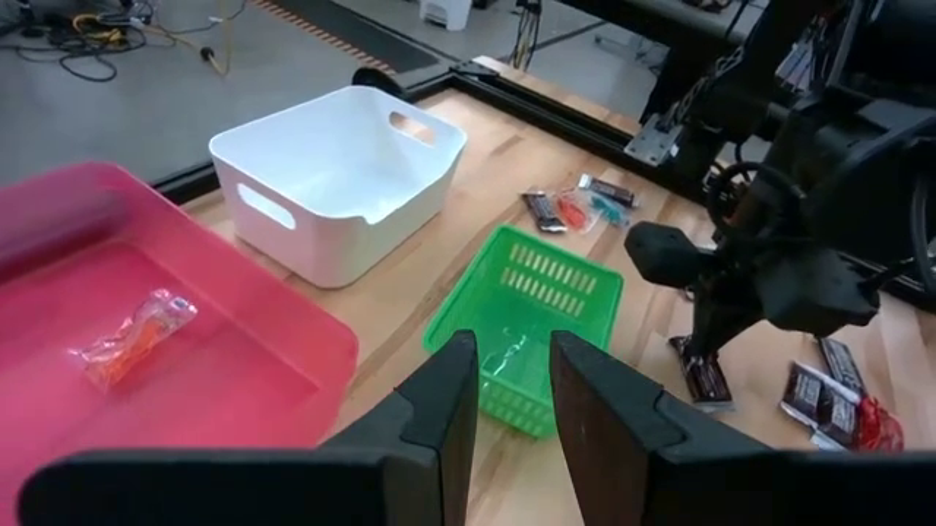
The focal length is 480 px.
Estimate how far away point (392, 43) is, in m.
3.226
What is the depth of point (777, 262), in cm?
31.7
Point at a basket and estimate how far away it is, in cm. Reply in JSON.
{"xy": [337, 173], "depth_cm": 48.9}
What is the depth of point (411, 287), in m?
0.405
